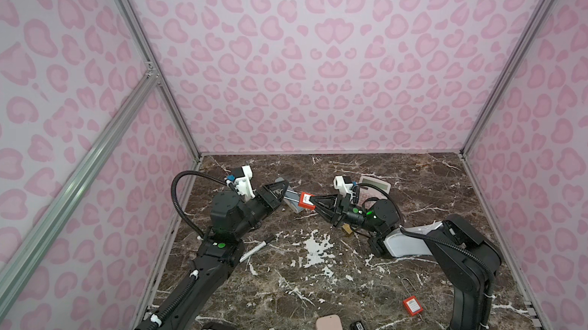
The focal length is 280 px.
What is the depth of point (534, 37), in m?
0.859
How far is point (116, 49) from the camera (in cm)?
79.8
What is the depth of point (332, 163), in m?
1.197
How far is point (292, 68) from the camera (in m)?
0.978
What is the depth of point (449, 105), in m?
1.090
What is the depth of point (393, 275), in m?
0.890
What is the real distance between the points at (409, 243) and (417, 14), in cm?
68.2
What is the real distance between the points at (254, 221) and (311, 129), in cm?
60.2
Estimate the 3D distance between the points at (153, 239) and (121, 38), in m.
0.634
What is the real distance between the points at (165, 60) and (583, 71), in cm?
121.6
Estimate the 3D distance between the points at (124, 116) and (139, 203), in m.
0.280
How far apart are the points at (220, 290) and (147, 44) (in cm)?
79.6
